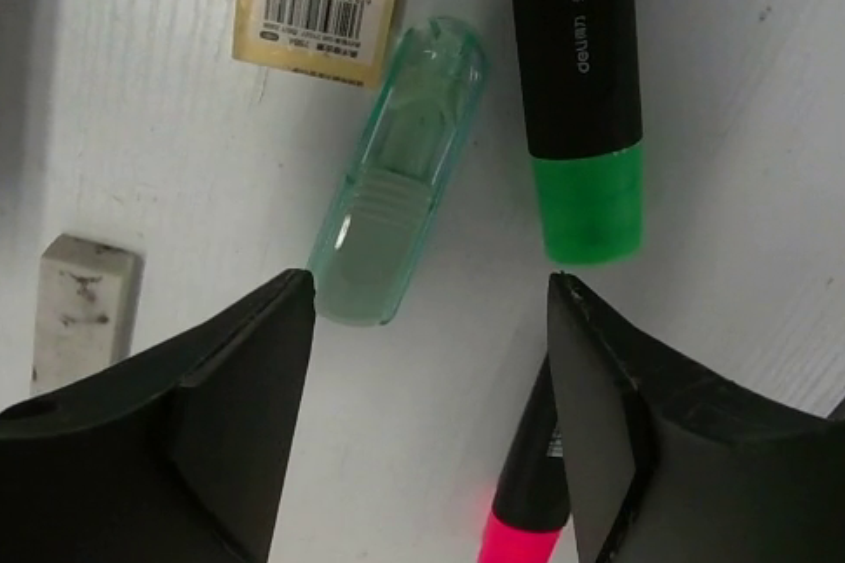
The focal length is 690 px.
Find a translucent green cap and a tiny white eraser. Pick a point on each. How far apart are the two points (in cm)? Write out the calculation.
Translucent green cap: pixel (591, 197), depth ≈ 16.6 cm
Tiny white eraser: pixel (87, 279), depth ≈ 17.6 cm
Gap across the image ≈ 13.0 cm
Depth gap = 17.6 − 16.6 = 1.0 cm
Total distance = √(gap across the image² + depth gap²) = √(13.0² + 1.0²) = 13.0 cm
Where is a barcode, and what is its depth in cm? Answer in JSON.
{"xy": [300, 6], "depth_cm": 14.2}
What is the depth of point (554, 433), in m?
0.213
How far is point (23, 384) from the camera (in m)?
0.207
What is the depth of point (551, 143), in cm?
16.0
